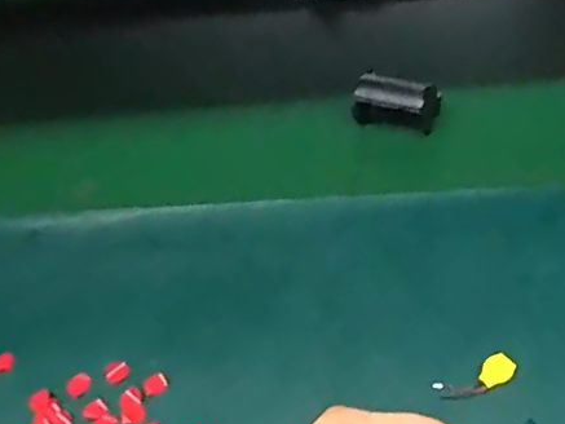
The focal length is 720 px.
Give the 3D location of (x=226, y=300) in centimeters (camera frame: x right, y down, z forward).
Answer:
(-4.0, 6.7, 55.9)

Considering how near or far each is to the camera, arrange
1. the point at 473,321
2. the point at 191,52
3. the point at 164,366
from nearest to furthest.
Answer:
the point at 473,321 → the point at 164,366 → the point at 191,52

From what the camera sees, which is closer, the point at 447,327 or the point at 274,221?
the point at 447,327

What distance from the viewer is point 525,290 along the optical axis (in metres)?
0.488

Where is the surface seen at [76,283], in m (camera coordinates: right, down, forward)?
(-0.157, 0.058, 0.606)

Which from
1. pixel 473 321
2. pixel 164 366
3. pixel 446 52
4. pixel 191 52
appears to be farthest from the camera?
pixel 191 52

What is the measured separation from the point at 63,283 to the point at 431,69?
0.389m

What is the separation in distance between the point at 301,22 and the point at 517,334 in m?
0.465

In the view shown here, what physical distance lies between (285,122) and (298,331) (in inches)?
8.82

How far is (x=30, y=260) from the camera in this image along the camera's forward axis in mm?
636

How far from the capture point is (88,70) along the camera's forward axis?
0.881 m

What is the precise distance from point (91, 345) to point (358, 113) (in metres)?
0.290

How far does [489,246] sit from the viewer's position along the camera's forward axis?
0.519 meters

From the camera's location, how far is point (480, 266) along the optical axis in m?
0.508

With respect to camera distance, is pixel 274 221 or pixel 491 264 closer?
pixel 491 264

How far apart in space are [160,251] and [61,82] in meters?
0.361

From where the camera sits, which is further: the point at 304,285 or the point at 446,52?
the point at 446,52

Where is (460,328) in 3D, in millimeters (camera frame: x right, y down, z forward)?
(123, 81, 482)

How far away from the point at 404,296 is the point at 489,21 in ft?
1.116

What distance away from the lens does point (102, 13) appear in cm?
88.5

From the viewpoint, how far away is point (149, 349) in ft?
1.813

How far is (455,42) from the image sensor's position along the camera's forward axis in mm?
709

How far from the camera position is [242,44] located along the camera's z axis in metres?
0.834
